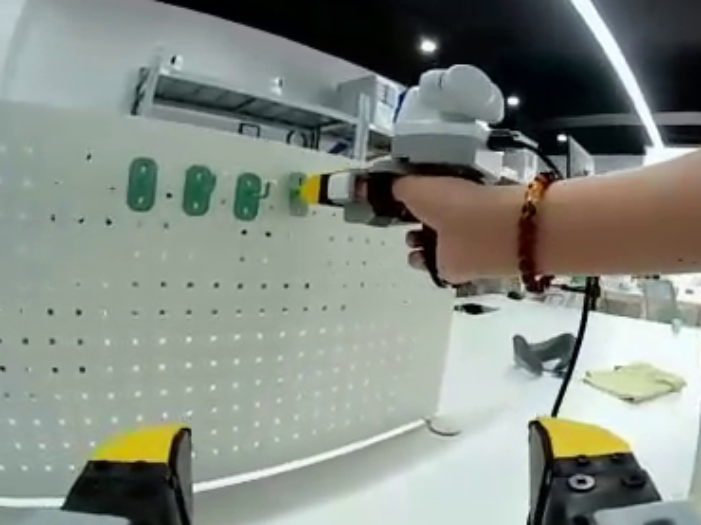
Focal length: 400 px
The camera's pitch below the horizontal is 5 degrees.
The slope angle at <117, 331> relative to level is 90 degrees.
